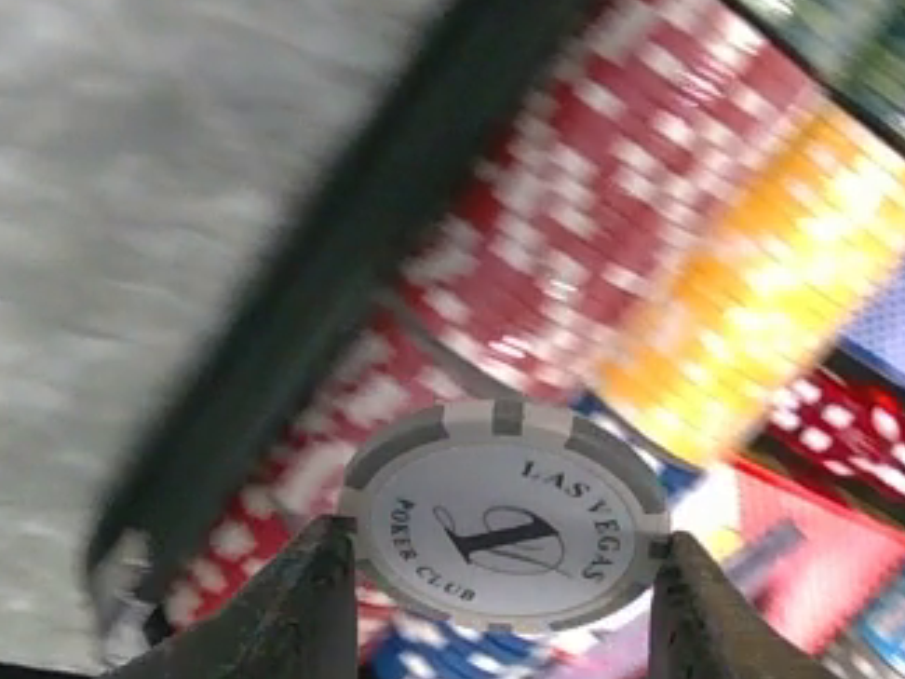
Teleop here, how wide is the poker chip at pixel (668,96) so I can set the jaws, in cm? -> 3.5 cm
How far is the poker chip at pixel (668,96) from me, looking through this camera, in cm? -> 17.8 cm
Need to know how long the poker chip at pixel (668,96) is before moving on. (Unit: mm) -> 66 mm
